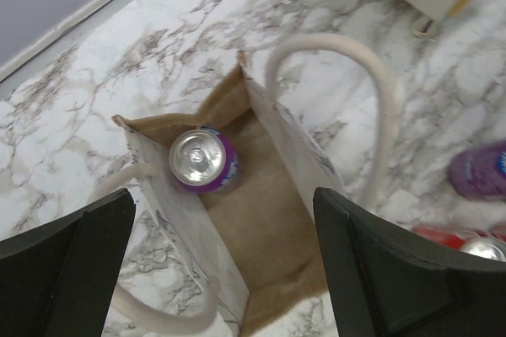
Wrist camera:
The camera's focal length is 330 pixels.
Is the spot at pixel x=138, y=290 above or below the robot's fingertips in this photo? below
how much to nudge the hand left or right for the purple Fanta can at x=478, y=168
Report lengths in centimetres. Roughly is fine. 25 right
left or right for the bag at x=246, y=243 right
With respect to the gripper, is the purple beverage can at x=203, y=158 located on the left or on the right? left
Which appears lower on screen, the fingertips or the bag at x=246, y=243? the bag at x=246, y=243
